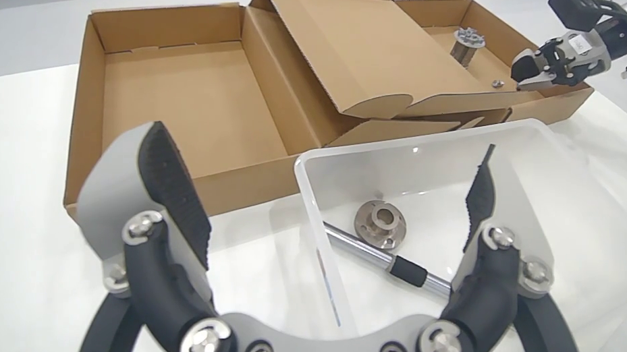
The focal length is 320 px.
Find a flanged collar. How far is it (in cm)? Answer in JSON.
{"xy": [380, 220], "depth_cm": 34.6}
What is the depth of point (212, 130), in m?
0.423
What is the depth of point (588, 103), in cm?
57.9
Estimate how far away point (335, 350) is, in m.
0.061
